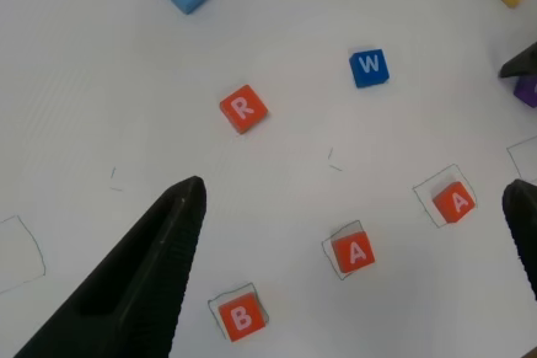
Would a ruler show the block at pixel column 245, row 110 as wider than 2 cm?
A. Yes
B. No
A. Yes
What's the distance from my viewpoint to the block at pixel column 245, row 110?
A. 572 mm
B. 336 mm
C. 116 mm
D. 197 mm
B. 336 mm
